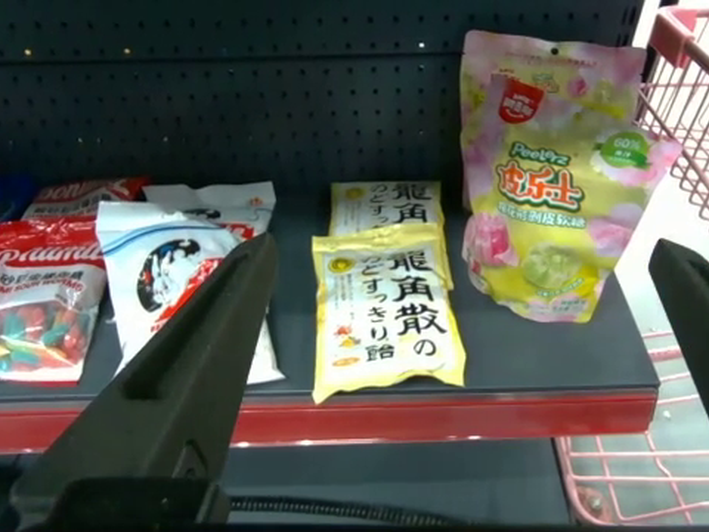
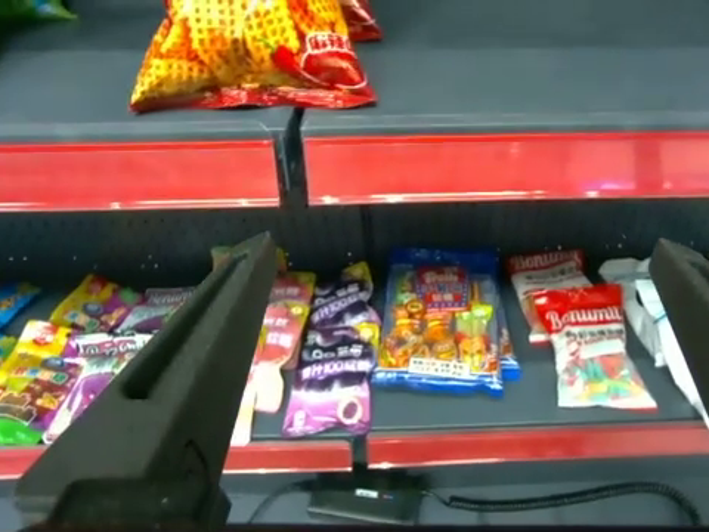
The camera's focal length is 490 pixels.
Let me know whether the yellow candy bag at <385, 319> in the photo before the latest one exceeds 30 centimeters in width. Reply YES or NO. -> NO.
